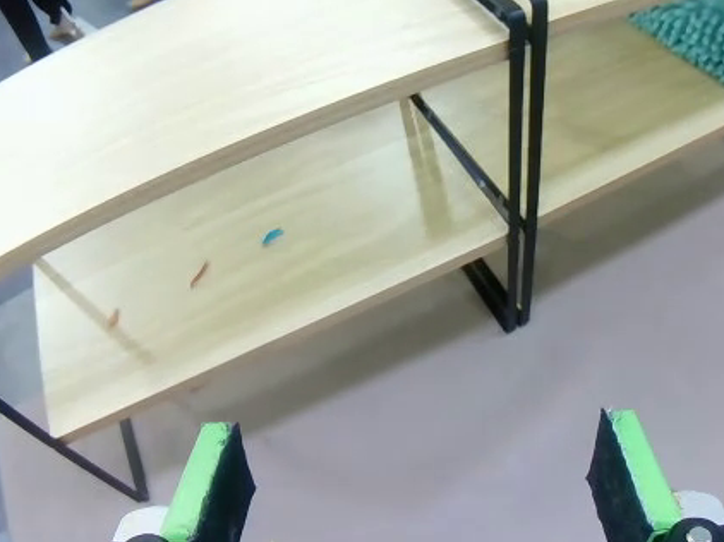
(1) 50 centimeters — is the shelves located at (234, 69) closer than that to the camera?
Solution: Yes
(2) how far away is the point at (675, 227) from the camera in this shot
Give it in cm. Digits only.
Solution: 62.9
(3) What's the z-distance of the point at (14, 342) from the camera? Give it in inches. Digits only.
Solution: 53.9
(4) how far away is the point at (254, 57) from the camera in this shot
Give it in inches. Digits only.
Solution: 14.1
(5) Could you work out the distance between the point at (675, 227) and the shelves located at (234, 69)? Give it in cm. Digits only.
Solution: 51.0
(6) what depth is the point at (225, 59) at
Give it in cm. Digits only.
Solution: 36.3
